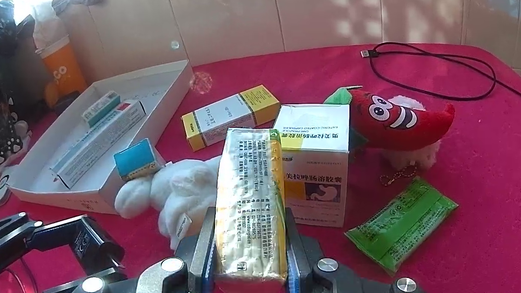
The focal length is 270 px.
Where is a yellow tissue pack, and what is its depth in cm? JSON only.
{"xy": [249, 208], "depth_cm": 10.0}
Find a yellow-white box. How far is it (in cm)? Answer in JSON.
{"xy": [313, 132], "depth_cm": 15.9}
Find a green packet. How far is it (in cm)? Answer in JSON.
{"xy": [392, 235], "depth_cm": 16.2}
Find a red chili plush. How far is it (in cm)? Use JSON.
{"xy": [387, 125], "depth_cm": 17.4}
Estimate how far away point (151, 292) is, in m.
0.065
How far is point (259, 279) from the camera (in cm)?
8.4
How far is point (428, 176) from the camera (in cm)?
20.0
